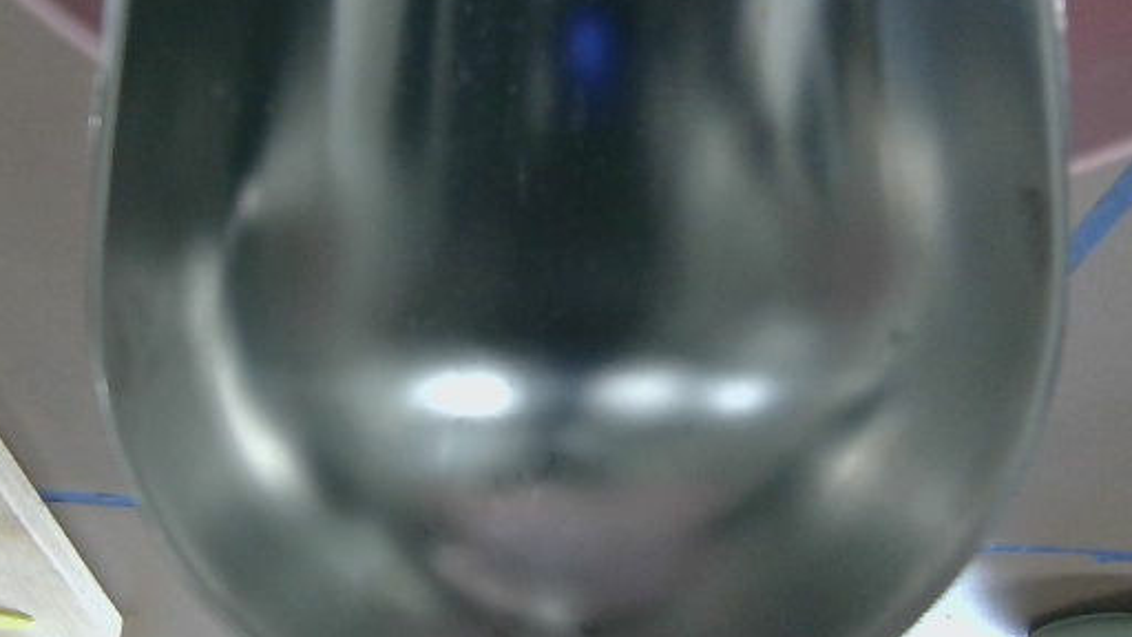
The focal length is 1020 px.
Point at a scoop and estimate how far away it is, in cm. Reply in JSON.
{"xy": [573, 237], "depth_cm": 8.2}
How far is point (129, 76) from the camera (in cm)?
9.4
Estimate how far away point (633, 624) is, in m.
0.09
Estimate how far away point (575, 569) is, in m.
0.09
